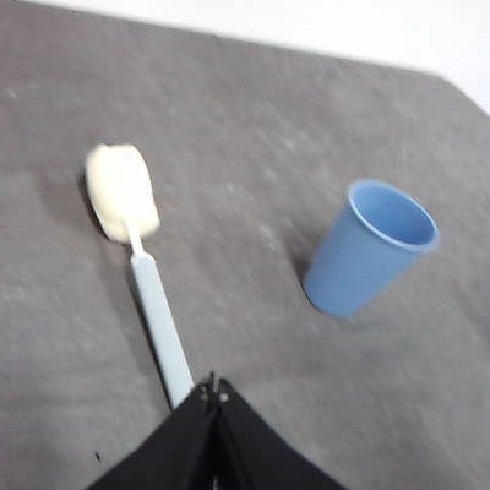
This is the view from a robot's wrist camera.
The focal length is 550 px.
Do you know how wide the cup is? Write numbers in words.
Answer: three inches
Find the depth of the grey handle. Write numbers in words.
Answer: sixteen inches
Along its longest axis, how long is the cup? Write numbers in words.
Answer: five inches
